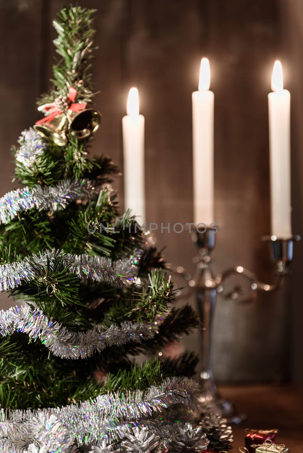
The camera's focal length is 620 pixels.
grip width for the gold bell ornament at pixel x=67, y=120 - 5.8 cm
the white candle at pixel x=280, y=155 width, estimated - 2.0 cm
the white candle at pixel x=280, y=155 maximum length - 17.5 cm
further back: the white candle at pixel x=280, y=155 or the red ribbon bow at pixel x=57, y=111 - the white candle
